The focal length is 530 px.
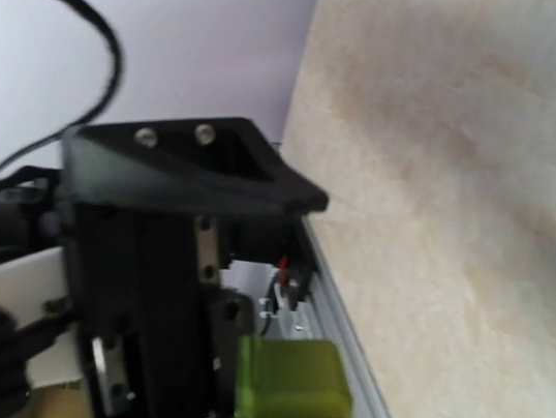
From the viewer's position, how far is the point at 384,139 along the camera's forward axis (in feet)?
1.369

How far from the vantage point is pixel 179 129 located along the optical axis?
0.169 meters

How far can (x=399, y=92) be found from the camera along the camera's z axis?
0.400 metres

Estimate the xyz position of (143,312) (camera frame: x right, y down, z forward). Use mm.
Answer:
(-48, 37, 183)

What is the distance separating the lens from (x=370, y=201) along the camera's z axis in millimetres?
431

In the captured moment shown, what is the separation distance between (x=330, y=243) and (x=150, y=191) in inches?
14.93

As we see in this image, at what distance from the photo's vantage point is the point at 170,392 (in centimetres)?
19.6

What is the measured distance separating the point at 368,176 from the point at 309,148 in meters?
0.192

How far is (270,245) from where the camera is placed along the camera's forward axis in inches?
23.84

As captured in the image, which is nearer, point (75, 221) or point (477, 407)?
point (75, 221)

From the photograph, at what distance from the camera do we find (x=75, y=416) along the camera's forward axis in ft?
20.409

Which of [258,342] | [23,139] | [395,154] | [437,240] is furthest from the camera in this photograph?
[23,139]

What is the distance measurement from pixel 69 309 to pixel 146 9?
0.577 metres

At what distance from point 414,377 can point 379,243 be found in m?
0.113

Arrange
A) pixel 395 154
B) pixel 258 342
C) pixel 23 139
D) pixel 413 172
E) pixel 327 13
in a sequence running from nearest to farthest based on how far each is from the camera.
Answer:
pixel 258 342, pixel 413 172, pixel 395 154, pixel 327 13, pixel 23 139

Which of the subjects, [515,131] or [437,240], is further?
[437,240]

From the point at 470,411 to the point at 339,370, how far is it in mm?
190

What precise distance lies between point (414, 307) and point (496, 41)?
0.174 meters

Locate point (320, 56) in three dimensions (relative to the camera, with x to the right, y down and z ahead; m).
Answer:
(0.052, -0.185, 0.626)

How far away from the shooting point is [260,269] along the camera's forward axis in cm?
76.4

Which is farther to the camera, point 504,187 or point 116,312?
point 504,187

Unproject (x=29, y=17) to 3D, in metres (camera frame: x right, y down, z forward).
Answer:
(-0.332, -0.256, 0.646)

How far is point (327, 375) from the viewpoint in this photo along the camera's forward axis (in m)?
0.108
